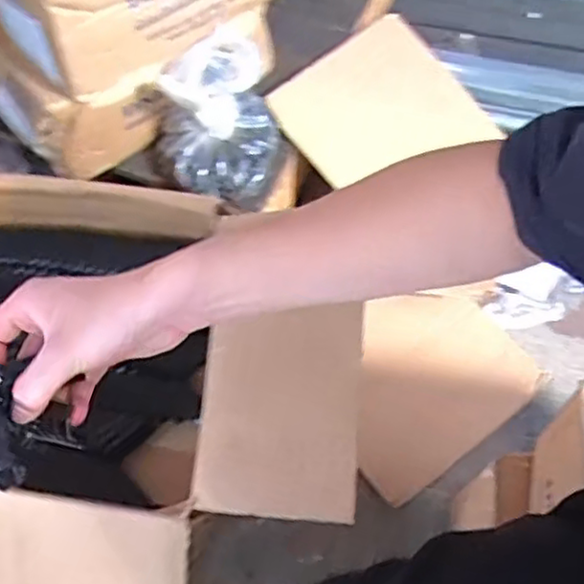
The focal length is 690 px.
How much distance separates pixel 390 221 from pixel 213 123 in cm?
44.4

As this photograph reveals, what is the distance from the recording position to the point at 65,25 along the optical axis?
0.659m

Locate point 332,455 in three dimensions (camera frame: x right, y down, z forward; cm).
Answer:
(3.1, 12.5, 53.5)

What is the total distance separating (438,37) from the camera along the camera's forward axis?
1159 mm

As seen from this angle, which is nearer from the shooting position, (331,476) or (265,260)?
(265,260)

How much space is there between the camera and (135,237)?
0.725 meters

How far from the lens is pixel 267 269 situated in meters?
0.401

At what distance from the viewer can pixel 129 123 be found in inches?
31.93

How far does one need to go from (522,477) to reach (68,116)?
1.956 ft

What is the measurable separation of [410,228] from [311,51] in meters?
0.657

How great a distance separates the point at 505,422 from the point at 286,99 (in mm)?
469

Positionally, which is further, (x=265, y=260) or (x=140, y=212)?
(x=140, y=212)

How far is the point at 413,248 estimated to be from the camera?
1.318 feet

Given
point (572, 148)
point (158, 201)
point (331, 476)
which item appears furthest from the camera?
point (158, 201)

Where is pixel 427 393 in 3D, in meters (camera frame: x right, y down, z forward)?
(0.158, 0.120, 0.824)

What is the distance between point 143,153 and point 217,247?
1.623 ft

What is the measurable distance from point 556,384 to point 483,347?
0.101 m

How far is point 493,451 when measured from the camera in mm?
827

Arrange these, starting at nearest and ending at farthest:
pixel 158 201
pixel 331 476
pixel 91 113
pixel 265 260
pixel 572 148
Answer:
pixel 572 148 < pixel 265 260 < pixel 331 476 < pixel 158 201 < pixel 91 113

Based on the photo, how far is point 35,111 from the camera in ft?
2.490

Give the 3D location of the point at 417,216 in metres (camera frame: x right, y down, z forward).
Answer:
(0.071, -0.042, 0.396)

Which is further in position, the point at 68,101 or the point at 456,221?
the point at 68,101

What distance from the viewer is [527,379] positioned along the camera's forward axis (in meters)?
0.862
